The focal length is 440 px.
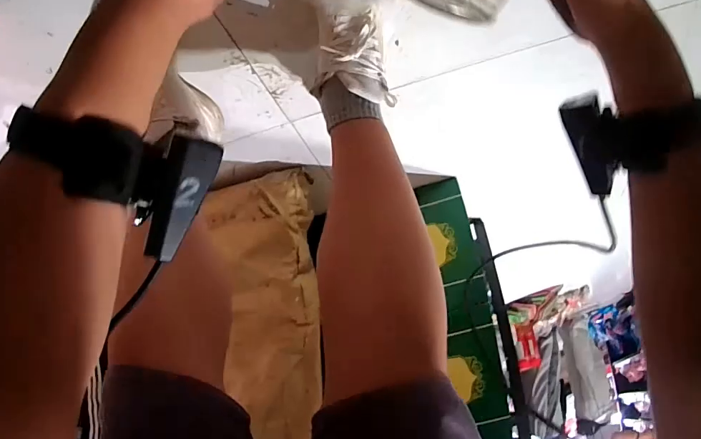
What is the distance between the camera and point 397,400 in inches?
13.29

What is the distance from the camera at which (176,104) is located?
520 millimetres

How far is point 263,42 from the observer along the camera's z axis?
0.549m

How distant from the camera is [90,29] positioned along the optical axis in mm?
166

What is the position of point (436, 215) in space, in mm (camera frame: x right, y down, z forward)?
(181, -6, 914)

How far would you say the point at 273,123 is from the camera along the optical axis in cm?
70.0

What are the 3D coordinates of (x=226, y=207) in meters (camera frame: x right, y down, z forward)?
(-0.227, -0.020, 0.791)

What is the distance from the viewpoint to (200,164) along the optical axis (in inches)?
8.56

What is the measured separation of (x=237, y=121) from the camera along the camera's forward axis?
2.224 ft

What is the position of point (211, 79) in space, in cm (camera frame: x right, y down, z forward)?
(-20.0, -20.1, 58.9)

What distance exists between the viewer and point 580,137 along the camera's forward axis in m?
0.273

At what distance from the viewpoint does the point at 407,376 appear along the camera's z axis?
344mm
